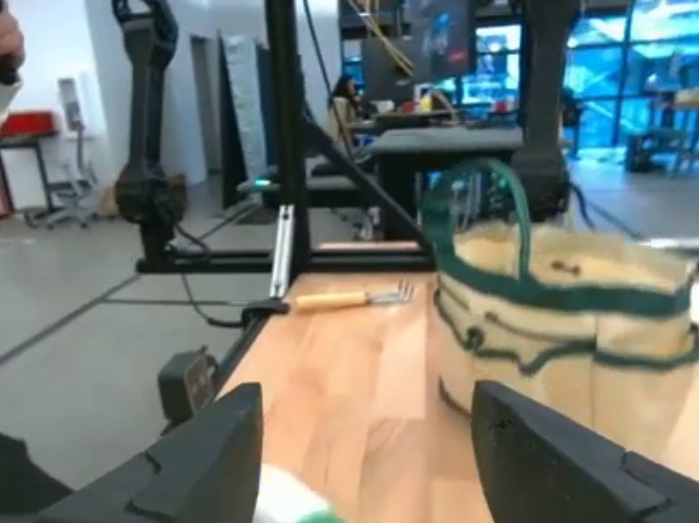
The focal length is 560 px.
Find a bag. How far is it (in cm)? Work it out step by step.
Location: (565, 324)
Opposite edges: (437, 264), (687, 389)
Span in pixels = √((687 − 437)² + (389 − 264)²) = 280 px
Real span ≈ 18.0 cm
Distance from the camera = focal length × real span ÷ span in pixels = 560 × 18.0 ÷ 280 = 36.0 cm
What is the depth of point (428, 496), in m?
0.377
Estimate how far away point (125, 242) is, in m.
4.583
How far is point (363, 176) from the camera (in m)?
0.810
